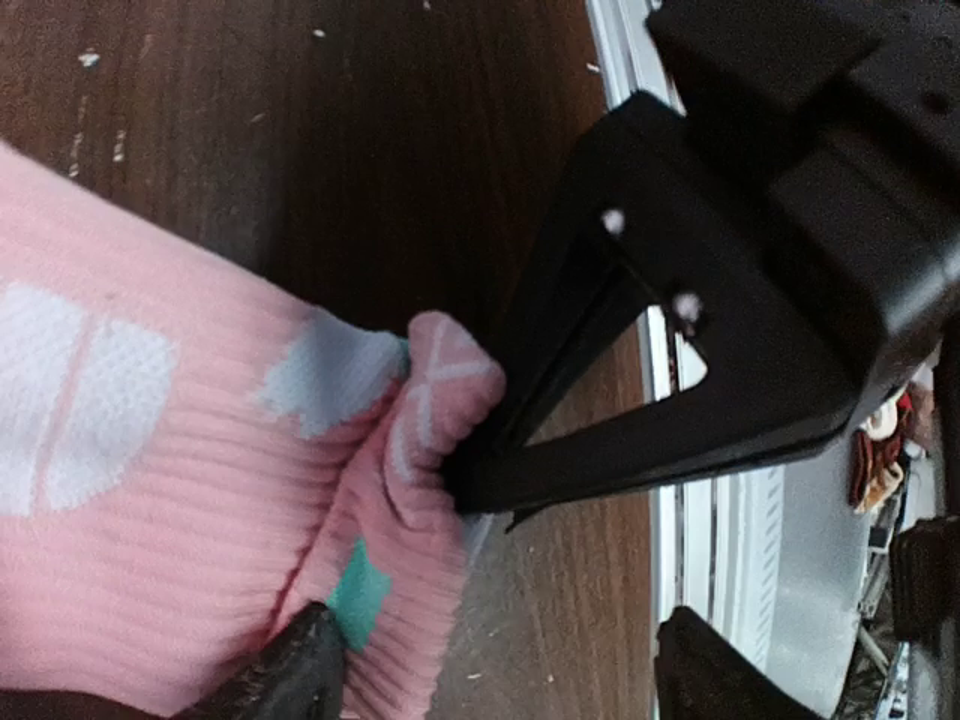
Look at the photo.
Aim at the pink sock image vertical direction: up
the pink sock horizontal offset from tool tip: 5.0 cm to the left
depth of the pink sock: 8.2 cm
